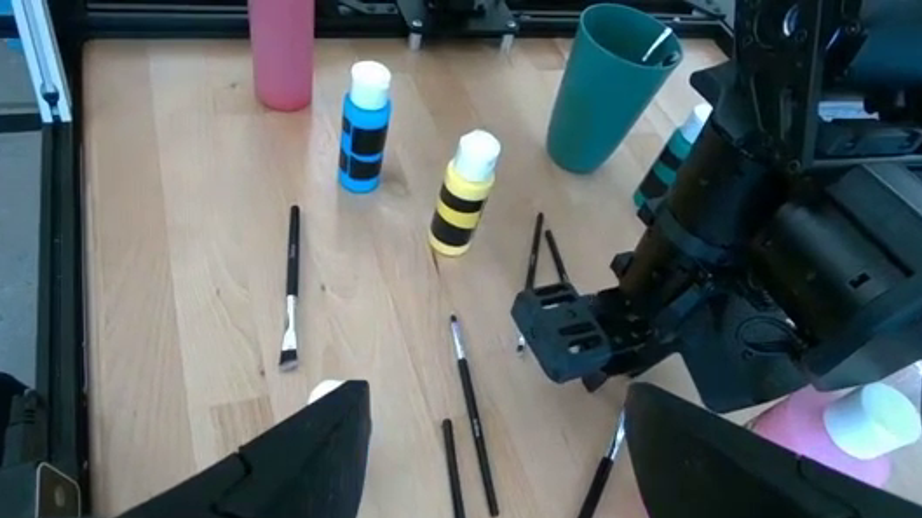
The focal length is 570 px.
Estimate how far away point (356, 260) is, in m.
0.419
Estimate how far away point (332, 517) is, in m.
0.084
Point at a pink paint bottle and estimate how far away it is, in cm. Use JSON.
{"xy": [272, 37], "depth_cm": 43.7}
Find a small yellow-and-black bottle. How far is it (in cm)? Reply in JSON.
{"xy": [471, 171], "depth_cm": 37.2}
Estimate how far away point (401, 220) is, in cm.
45.0
